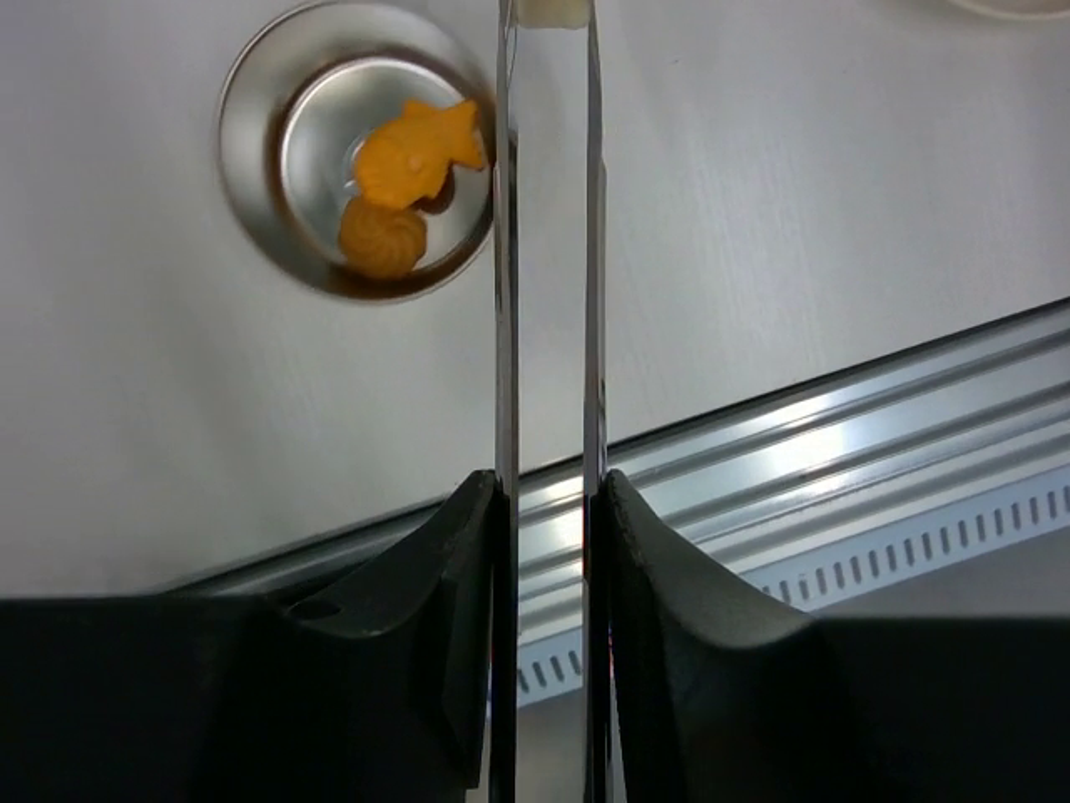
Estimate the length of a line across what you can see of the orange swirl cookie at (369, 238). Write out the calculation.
Physical span ≈ 4.0 cm
Edges: (339, 231), (424, 252)
Span in pixels = √((424 - 339)² + (252 - 231)²) = 88 px
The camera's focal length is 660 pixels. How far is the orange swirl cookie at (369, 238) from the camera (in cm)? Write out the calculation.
Distance = focal length · physical span / span in pixels = 660 · 4.0 / 88 = 30.0 cm
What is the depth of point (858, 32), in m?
0.315
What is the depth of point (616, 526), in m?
0.111
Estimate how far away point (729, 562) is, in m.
0.378
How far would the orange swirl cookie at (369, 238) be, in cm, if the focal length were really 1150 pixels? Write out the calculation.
Distance = focal length · physical span / span in pixels = 1150 · 4.0 / 88 = 52.3 cm
